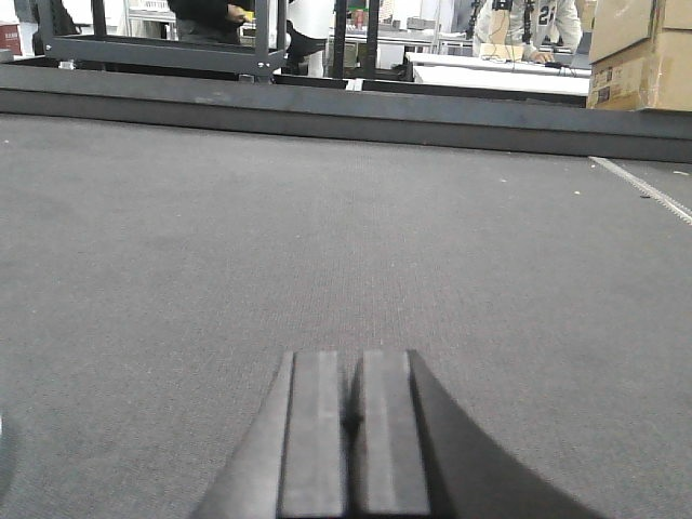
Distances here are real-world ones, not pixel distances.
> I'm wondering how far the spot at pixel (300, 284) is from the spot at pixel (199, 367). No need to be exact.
That's roughly 5 inches.
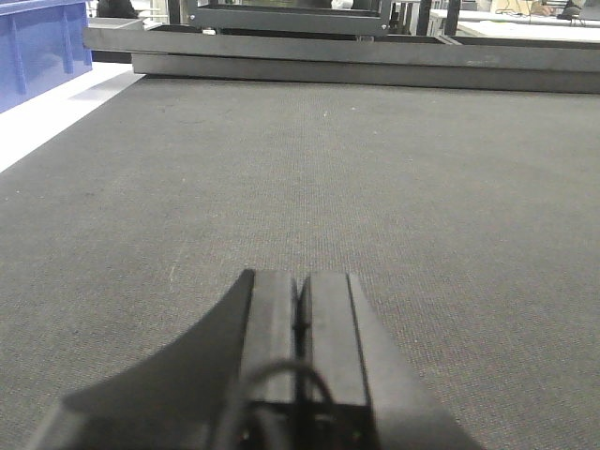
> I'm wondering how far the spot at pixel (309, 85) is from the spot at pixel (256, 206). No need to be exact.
That's roughly 21 inches.
